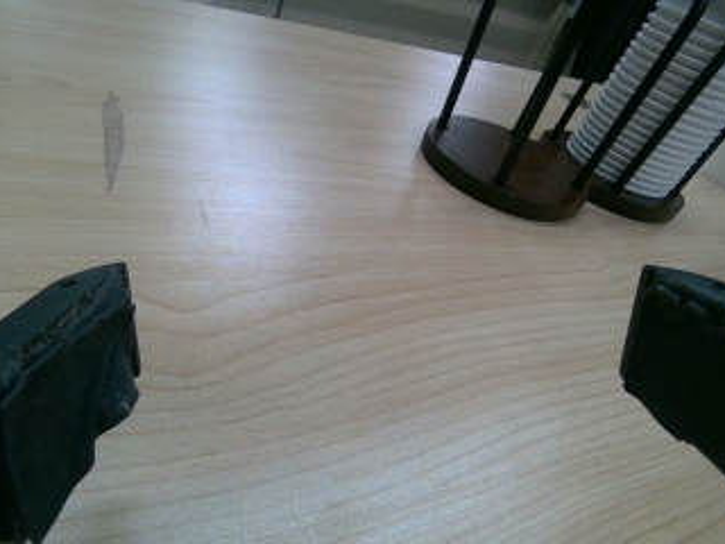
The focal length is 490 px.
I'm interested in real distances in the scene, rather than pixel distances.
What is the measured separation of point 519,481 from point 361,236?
11.6 cm

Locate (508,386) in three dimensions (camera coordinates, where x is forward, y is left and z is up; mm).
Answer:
(178, -51, -41)

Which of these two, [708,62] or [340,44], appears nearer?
[708,62]

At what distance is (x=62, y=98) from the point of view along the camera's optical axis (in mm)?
229

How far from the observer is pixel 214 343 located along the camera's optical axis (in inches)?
5.91

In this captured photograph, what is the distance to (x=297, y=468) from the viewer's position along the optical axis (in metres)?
0.13

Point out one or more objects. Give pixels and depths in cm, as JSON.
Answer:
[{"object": "holder", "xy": [515, 171], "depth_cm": 30.3}]

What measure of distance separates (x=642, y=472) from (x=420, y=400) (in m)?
0.08

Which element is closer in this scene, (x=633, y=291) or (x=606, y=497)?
(x=606, y=497)

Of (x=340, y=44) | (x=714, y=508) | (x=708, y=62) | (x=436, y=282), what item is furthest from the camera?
(x=340, y=44)

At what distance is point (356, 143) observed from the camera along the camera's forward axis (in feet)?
0.96

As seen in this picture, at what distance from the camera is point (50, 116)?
214mm

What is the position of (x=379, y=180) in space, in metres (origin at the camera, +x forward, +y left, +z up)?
(0.267, -0.009, 0.050)

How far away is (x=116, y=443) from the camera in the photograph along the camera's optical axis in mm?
118

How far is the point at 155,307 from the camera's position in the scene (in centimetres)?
15.3

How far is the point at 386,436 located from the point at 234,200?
0.12 metres

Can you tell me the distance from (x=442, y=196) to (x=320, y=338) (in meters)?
0.14

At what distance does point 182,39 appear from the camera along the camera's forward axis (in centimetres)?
33.5
